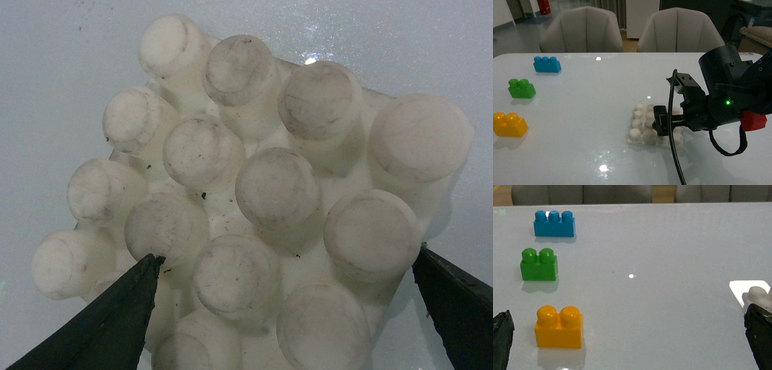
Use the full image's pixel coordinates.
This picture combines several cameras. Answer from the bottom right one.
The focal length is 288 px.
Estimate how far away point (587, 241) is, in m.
0.682
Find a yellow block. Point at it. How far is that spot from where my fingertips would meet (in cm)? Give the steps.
Where the fingertips would meet: at (619, 307), depth ~ 10.2 cm
Yellow block: at (558, 327), depth ~ 38.6 cm
Forward = object depth - fingertip depth = 38.6 - 10.2 = 28.4 cm
Right of the fingertips ~ -5.7 cm
Down from the fingertips ~ 8.7 cm
Straight-line distance = sqrt(forward**2 + right**2 + down**2) = sqrt(28.4**2 + (-5.7)**2 + 8.7**2) = 30.2 cm
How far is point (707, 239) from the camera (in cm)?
68.7
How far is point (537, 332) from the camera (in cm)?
39.0
